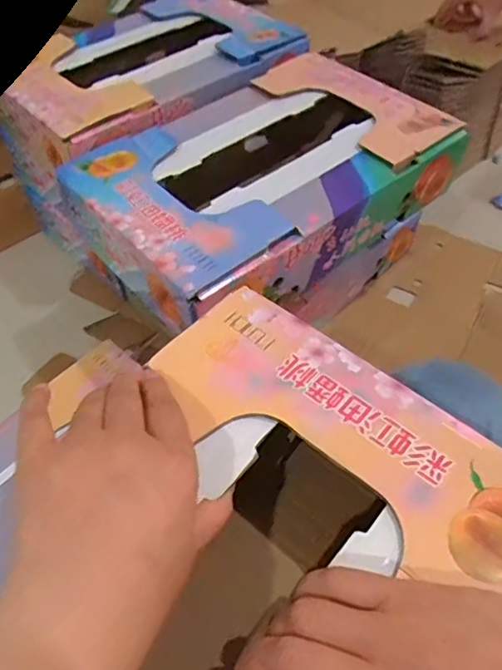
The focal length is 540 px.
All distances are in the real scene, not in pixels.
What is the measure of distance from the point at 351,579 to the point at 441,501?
0.230ft

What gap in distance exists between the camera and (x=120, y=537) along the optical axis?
0.712ft

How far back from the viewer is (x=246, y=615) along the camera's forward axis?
33.1 centimetres

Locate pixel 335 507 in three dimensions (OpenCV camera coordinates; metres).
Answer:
(0.057, 0.117, 0.364)

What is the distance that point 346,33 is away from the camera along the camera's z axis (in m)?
1.029

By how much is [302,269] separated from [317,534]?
27.6 cm

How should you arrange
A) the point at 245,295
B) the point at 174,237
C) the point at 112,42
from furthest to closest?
the point at 112,42 > the point at 174,237 > the point at 245,295

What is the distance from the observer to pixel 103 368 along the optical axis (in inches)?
25.36

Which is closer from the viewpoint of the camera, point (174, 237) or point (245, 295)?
point (245, 295)

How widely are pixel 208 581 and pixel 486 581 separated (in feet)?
0.548

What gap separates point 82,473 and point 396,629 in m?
0.147

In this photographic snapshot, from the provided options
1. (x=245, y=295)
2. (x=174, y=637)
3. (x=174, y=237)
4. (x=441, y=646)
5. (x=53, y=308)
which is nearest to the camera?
(x=441, y=646)

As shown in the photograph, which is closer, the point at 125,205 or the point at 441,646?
the point at 441,646

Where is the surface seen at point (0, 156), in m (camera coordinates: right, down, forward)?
(-0.458, -0.326, 0.980)

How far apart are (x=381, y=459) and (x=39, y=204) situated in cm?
75.6

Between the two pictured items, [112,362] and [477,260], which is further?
[477,260]

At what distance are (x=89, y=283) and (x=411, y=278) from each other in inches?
20.32

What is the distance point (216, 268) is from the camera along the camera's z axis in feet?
1.558

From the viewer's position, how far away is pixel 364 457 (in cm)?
29.7

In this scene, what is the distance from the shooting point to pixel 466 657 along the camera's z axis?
0.694 feet

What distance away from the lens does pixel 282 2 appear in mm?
1036

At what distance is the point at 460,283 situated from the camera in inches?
34.13

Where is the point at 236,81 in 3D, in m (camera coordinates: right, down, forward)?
(-0.019, -0.331, 0.699)
